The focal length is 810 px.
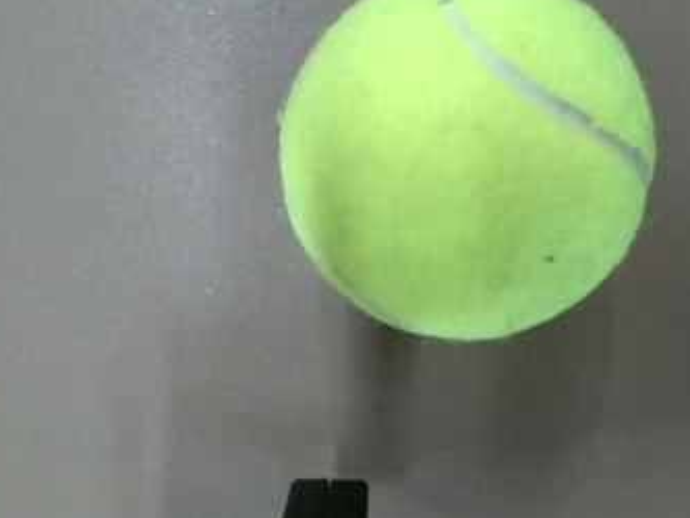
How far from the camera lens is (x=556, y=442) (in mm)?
181

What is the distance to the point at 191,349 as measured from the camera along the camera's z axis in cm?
18.2

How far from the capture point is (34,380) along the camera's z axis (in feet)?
0.608

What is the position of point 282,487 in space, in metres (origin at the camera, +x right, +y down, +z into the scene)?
(-0.014, 0.052, 0.186)

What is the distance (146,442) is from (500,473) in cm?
8.1

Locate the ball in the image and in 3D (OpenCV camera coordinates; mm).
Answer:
[467,152], at (19, -16, 123)

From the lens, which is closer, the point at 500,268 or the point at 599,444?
the point at 500,268

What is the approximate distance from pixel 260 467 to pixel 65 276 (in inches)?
2.41

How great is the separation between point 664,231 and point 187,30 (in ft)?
0.368

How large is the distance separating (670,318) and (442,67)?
0.292 ft

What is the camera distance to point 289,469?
0.185 metres

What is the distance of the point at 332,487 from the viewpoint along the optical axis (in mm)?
160

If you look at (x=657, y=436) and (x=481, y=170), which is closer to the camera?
(x=481, y=170)

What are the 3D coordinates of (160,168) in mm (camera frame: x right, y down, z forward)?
(-40, -20, 176)

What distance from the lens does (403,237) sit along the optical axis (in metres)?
0.129

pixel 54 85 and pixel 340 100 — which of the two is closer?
pixel 340 100

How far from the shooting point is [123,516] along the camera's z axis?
0.620ft

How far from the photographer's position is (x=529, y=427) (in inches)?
7.11
